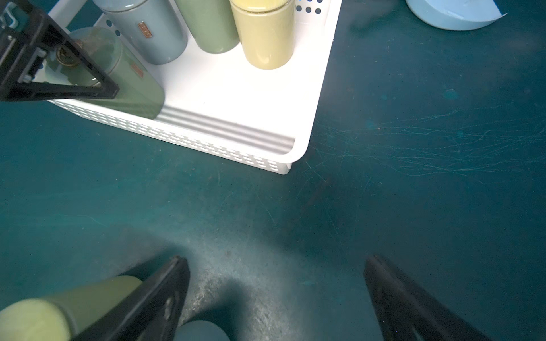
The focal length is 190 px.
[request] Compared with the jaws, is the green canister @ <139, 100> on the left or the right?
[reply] left
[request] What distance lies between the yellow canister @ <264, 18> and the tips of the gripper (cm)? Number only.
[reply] 24.0
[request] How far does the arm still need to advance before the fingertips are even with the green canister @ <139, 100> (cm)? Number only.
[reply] 18.5
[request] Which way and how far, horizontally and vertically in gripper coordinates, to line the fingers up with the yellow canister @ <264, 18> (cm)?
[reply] left by 1.2, up by 12.8
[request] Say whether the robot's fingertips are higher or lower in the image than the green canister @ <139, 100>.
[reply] lower
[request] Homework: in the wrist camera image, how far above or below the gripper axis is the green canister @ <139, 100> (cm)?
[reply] up by 4.6
